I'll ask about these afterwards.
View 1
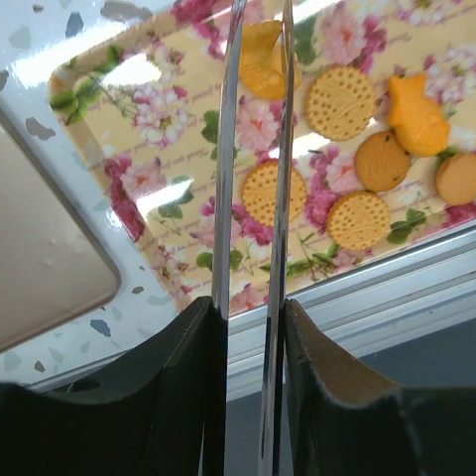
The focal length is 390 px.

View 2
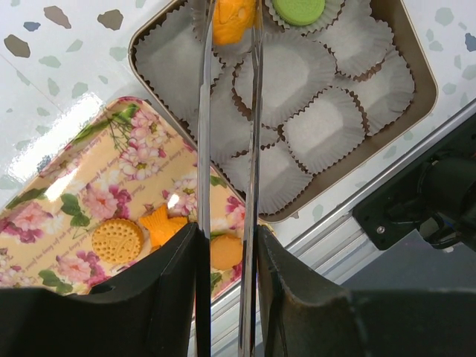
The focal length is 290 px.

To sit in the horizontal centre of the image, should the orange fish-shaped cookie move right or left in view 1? left
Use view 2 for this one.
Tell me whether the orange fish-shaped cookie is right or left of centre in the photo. left
